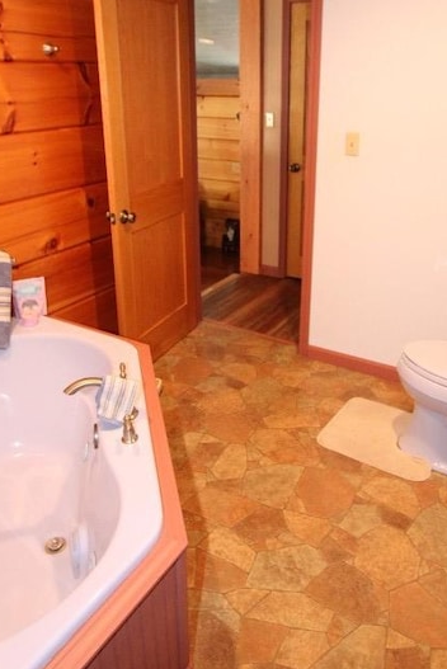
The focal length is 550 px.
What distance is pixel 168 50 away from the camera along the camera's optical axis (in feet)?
8.47

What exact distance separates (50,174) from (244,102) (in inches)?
79.5

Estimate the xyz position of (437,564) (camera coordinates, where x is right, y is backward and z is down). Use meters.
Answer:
(0.71, -1.89, 0.74)

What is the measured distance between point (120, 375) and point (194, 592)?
0.71 meters

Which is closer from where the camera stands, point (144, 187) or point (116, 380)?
point (116, 380)

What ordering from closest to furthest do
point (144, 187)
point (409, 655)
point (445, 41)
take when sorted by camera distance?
point (409, 655) < point (445, 41) < point (144, 187)

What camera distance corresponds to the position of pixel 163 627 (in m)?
1.39

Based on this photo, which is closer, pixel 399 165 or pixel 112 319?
pixel 399 165

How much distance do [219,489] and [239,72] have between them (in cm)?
309

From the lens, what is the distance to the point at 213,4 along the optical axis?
4125mm

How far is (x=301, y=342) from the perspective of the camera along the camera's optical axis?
3.07 meters

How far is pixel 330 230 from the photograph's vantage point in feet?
9.00

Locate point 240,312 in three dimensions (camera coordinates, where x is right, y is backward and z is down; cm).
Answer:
(12, -367, -16)

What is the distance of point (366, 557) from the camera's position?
6.29 feet

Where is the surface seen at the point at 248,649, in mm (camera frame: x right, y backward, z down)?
(74, -1656, 863)

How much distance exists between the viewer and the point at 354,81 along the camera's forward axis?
7.84 feet

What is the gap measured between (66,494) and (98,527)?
42 centimetres

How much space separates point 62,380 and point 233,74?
353 centimetres

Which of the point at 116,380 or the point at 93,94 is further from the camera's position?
the point at 93,94

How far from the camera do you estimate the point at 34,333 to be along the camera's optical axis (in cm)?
223

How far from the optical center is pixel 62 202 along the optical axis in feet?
8.10

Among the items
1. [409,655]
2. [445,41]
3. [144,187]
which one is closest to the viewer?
[409,655]

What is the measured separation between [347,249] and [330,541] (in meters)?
1.39
